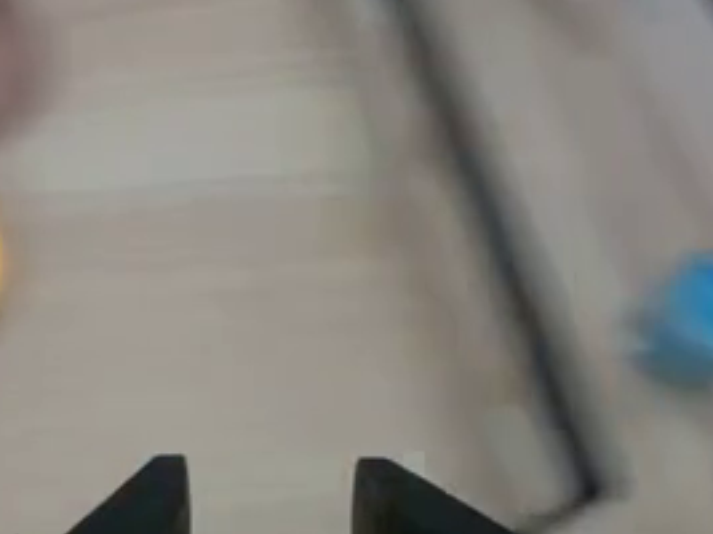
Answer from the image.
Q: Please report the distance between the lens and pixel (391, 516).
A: That's 3.6 inches.
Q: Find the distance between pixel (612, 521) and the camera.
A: Looks like 14.9 inches.
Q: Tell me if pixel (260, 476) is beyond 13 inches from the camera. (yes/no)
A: no
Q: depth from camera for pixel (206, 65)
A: 10.5 inches from the camera.
